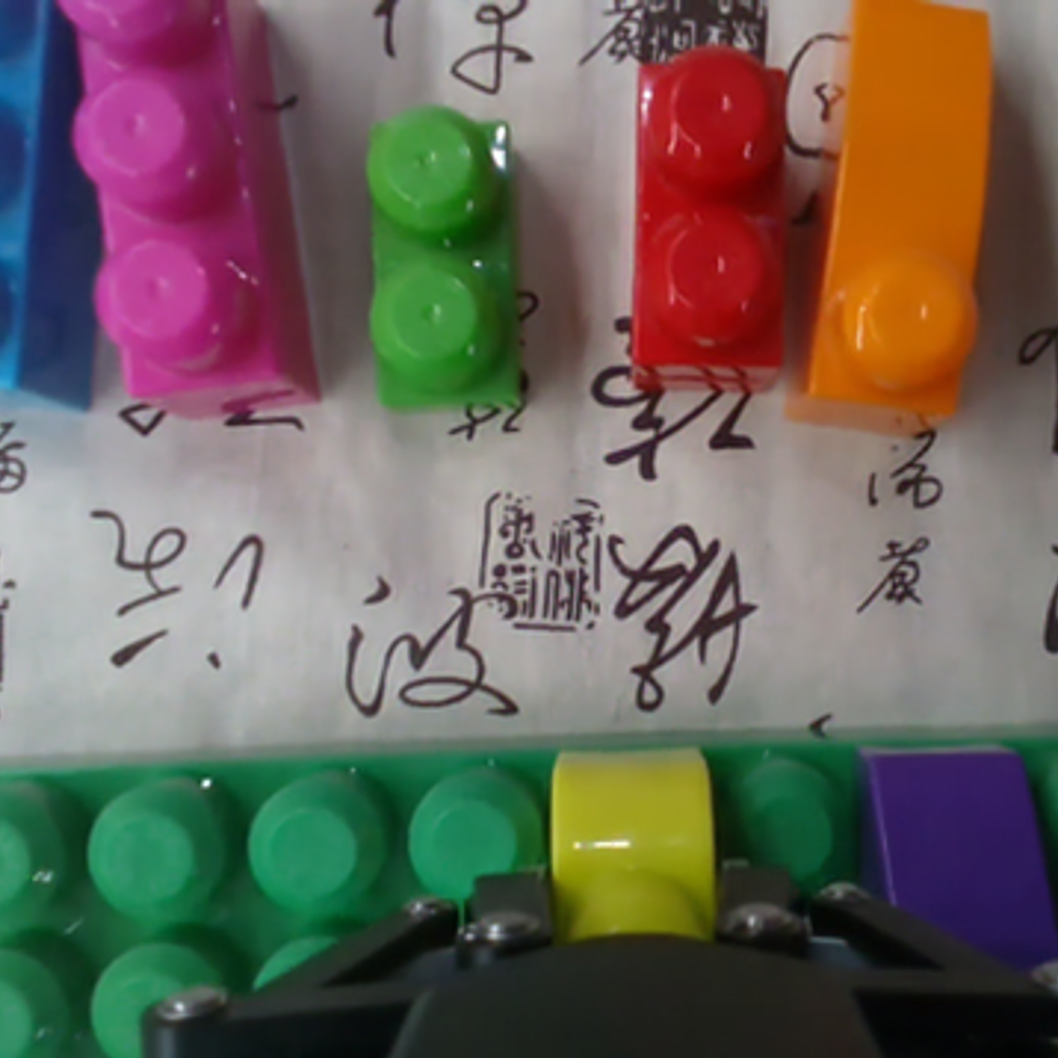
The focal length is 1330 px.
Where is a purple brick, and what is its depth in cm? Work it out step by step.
Pixel: (953, 828)
Edges: (864, 862), (1044, 857)
Size in the image = sqrt((1044 - 864)^2 + (862 - 857)^2) = 180 px
True size ≈ 3.4 cm
Depth = focal length * true size / size in the image = 1330 * 3.4 / 180 = 25.1 cm
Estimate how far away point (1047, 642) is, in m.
0.307
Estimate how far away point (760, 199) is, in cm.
26.9
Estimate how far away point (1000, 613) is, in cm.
30.7
